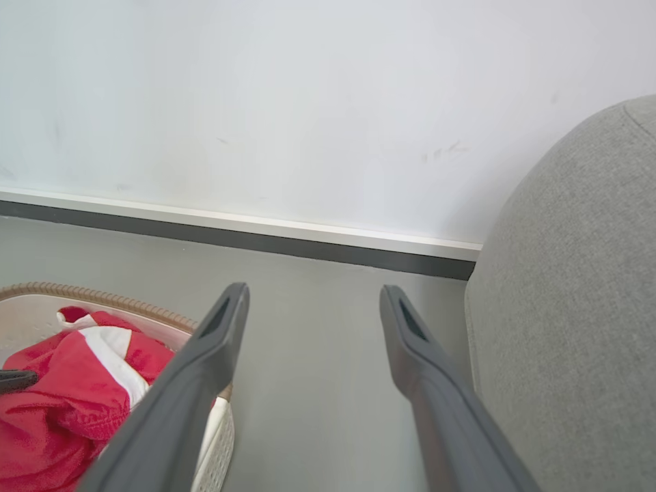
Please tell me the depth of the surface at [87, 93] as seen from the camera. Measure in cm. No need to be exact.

Somewhere near 46 centimetres.

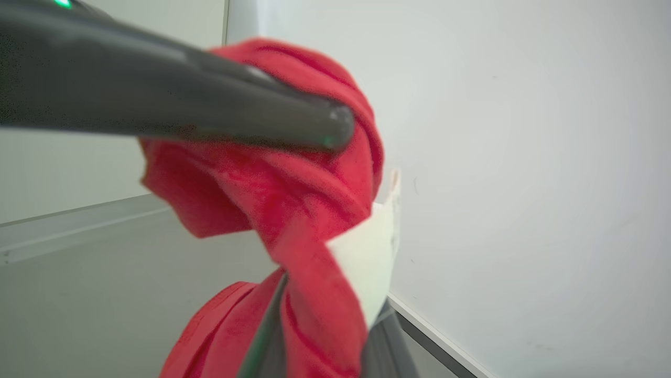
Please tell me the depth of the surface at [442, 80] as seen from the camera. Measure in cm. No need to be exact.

Somewhere near 49 centimetres.

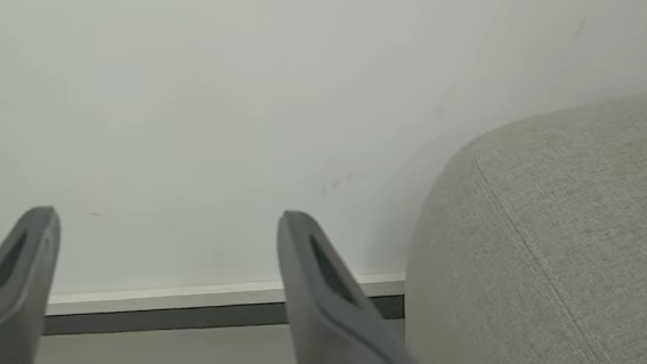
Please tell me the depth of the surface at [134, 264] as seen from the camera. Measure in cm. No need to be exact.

Somewhere near 69 centimetres.

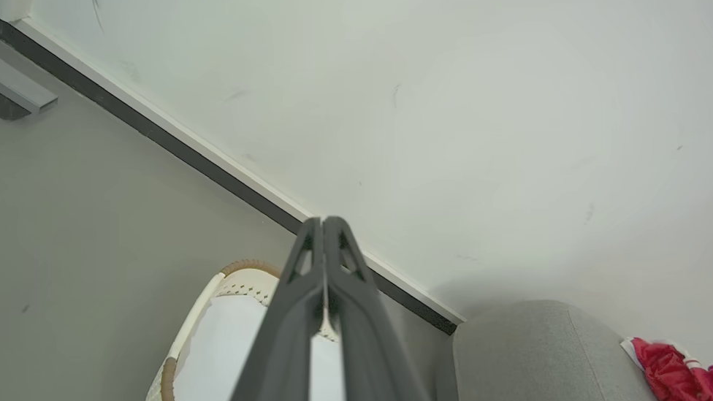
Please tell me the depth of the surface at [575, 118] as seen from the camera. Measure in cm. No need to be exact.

Somewhere near 60 centimetres.

